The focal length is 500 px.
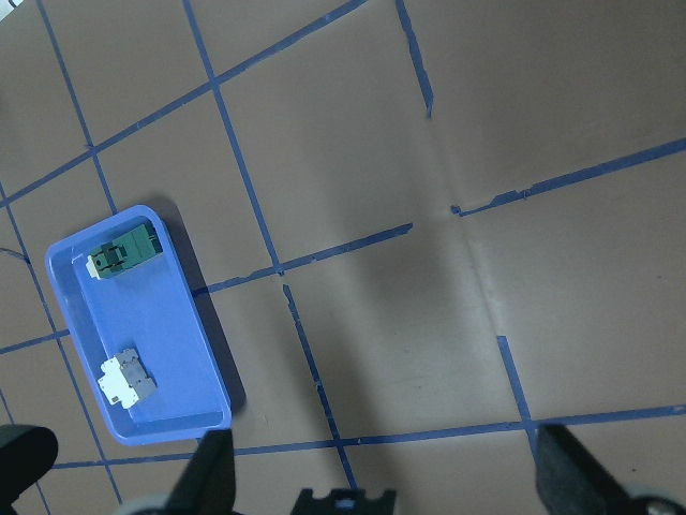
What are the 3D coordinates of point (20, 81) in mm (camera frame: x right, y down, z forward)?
(-489, -266, 747)

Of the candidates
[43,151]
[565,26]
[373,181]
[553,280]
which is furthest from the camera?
[43,151]

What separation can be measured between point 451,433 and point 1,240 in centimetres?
79.8

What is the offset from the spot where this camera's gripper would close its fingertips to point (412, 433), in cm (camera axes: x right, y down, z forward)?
(6.8, 15.3, 43.4)

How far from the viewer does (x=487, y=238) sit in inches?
20.03

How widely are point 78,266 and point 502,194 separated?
0.64 meters

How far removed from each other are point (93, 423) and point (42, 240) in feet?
1.05

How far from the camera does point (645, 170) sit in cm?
43.8

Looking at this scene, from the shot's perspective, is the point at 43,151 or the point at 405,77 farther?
the point at 43,151

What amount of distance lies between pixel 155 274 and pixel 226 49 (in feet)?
1.06

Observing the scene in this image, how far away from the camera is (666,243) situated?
44.4 cm

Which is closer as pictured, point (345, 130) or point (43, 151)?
point (345, 130)

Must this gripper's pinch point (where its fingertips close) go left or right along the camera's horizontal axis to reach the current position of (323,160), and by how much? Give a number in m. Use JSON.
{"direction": "left", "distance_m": 0.037}

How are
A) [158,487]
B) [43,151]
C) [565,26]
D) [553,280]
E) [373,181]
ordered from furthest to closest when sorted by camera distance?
[158,487] → [43,151] → [373,181] → [553,280] → [565,26]

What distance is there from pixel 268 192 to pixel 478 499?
43.7cm

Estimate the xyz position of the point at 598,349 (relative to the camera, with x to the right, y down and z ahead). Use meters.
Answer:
(0.247, 0.090, 0.486)

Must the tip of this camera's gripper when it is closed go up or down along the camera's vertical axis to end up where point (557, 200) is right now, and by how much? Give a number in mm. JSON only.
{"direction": "up", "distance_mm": 112}

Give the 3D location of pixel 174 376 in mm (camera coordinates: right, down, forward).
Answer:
(-255, 176, 742)

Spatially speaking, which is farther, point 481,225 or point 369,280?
point 369,280

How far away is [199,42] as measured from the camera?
601mm

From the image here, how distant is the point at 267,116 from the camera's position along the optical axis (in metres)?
0.58

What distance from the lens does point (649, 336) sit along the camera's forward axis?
1.526 feet

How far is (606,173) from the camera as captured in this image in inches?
17.77

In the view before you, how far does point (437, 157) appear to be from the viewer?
512mm

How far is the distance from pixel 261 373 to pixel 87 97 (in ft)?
1.50

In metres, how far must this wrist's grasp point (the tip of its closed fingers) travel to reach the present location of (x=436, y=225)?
0.39

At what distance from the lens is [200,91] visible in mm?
616
